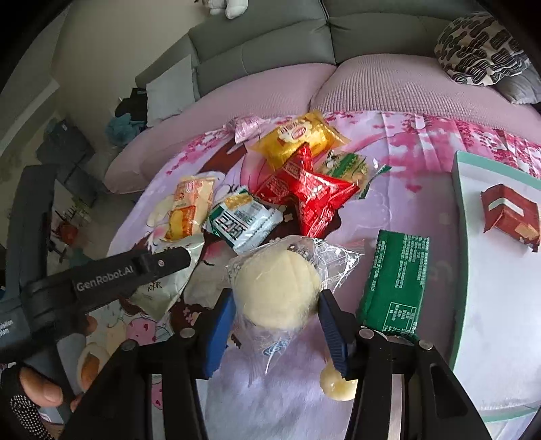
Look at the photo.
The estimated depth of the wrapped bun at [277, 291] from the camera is 11 cm.
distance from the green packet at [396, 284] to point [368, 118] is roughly 27 cm
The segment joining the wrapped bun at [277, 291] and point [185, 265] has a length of 9 cm.
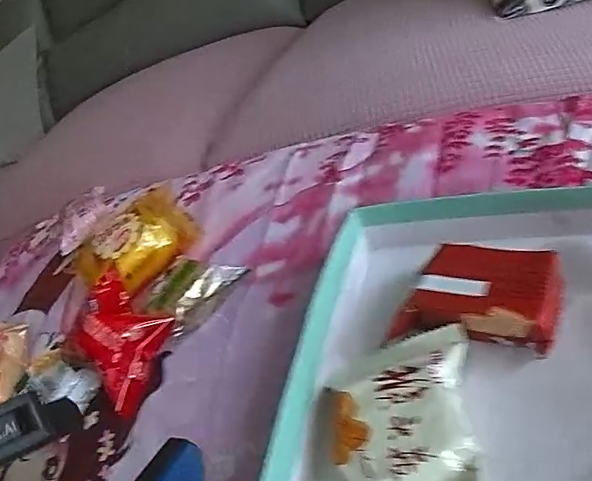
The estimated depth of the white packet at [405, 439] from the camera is 16 cm.
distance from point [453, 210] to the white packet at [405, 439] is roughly 13 cm
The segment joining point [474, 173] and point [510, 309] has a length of 14 cm.
